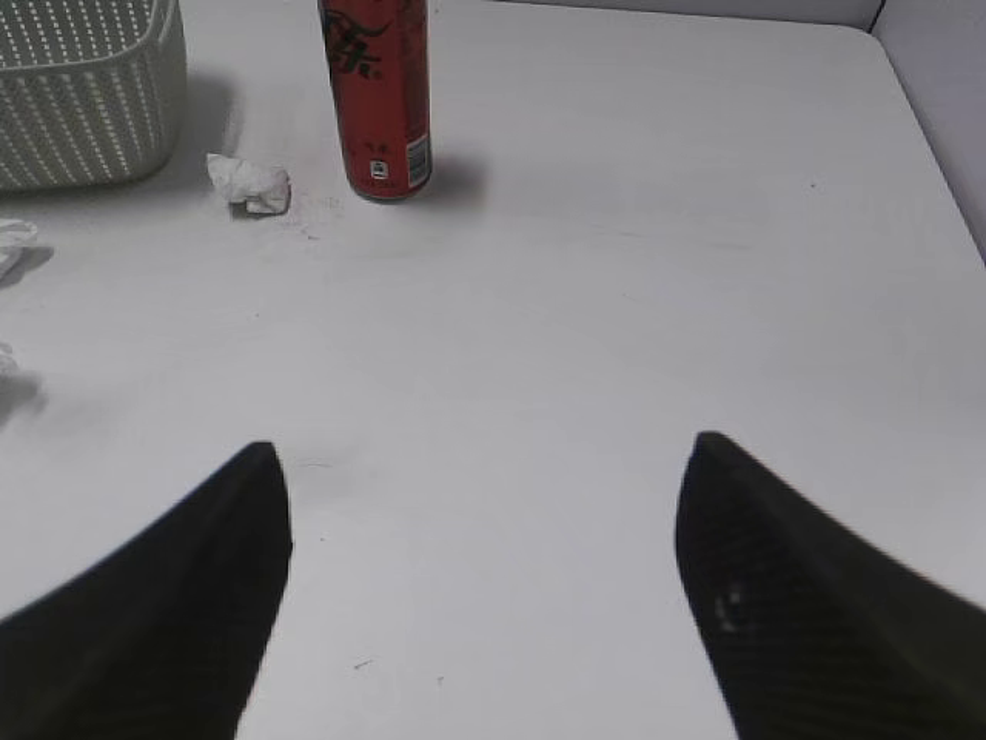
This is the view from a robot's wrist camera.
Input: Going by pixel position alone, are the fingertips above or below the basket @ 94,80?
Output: In the photo, the fingertips are below the basket @ 94,80.
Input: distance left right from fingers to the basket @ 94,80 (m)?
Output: About 0.209 metres to the left.
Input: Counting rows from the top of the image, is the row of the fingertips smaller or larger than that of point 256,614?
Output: The row number is smaller for the fingertips.
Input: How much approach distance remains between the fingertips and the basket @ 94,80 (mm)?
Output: Estimated 345 millimetres.
